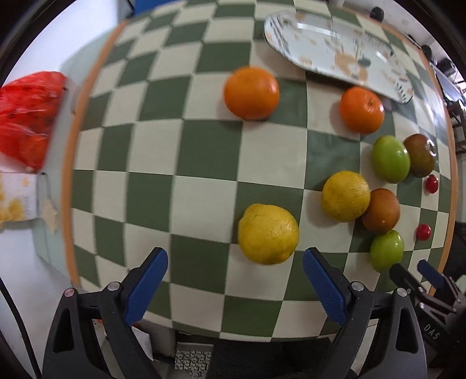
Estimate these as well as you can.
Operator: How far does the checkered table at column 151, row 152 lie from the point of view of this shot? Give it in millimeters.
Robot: 206 mm
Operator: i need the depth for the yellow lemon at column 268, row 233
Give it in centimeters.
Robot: 14.7 cm
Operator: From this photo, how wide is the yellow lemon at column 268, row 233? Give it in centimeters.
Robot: 5.7 cm
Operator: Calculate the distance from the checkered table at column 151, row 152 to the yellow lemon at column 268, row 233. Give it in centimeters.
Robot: 17.2 cm
